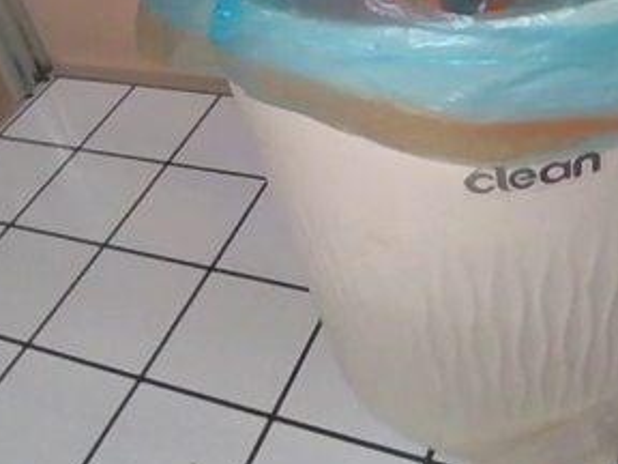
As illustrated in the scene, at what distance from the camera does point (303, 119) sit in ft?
1.036

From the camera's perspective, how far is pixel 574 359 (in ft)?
1.341

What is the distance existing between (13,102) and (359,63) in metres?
0.748

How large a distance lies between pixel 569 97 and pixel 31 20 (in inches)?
29.40

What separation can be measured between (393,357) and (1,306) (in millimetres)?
351

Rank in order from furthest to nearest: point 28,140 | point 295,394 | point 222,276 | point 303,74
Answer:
point 28,140
point 222,276
point 295,394
point 303,74

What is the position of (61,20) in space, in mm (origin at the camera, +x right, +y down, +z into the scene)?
(-260, -222, 872)

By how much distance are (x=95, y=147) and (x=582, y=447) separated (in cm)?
50.3

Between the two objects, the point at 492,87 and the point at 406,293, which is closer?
the point at 492,87

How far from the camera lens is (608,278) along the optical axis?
36.4cm

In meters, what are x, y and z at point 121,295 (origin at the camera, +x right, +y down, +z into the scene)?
(-0.139, 0.046, 0.632)

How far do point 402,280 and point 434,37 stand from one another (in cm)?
14.0

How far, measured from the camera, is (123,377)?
0.577 meters

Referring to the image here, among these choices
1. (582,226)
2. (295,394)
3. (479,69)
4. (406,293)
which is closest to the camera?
(479,69)

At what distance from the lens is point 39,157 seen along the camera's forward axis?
2.546 ft

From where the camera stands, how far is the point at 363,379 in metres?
0.483

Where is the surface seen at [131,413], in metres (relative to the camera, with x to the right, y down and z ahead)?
(-0.114, 0.115, 0.555)

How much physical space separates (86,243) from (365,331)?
327 millimetres

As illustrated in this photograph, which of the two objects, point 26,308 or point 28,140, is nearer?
point 26,308

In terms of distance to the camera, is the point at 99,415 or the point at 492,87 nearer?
the point at 492,87

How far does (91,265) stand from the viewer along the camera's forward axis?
661mm

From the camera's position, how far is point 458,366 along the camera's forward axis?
41.2 cm

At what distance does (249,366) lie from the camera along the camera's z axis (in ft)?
1.846
